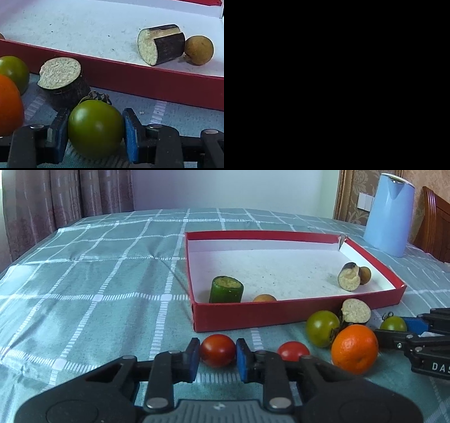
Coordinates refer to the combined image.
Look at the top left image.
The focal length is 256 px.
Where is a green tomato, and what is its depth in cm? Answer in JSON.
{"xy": [95, 128], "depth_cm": 12.1}
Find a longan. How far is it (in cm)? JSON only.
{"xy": [199, 45], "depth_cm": 22.2}
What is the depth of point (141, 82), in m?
0.190
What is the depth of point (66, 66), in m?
0.185
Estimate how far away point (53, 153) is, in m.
0.091
